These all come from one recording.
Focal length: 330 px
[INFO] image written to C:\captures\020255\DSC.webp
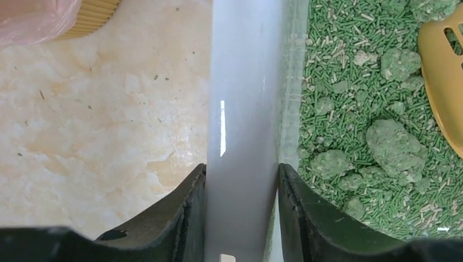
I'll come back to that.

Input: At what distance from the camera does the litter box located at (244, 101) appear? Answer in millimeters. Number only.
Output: 104
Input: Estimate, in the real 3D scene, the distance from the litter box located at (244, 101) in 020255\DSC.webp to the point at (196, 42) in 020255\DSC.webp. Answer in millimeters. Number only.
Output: 168
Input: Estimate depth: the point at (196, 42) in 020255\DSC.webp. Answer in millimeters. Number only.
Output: 258
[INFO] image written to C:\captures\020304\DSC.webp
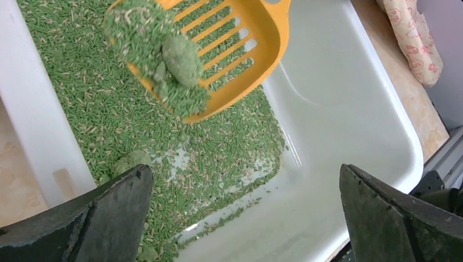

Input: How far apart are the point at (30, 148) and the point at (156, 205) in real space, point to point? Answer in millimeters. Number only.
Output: 175
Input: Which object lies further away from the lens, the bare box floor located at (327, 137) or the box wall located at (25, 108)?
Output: bare box floor
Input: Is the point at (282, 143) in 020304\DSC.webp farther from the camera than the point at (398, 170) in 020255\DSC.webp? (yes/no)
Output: Yes
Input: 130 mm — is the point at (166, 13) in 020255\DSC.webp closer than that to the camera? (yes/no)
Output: No
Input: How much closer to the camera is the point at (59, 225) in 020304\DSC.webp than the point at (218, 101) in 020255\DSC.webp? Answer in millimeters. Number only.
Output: 25
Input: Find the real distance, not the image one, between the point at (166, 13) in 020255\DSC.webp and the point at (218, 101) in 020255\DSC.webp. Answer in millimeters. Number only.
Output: 180
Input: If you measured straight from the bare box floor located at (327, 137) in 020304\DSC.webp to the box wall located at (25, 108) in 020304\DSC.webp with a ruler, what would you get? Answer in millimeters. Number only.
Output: 313
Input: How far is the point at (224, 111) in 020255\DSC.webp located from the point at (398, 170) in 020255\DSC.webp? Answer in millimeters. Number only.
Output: 176
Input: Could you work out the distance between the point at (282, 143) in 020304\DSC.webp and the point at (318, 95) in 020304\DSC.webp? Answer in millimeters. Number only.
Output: 78
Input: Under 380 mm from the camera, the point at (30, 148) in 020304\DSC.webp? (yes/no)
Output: Yes
